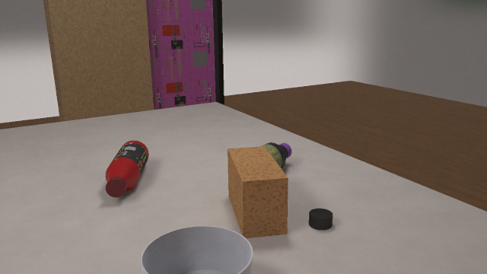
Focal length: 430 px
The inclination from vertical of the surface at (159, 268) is 4°.
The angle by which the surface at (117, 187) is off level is 90°.
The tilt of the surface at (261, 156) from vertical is 90°.
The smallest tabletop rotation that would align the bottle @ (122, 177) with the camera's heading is 3°.
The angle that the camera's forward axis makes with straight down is 73°.
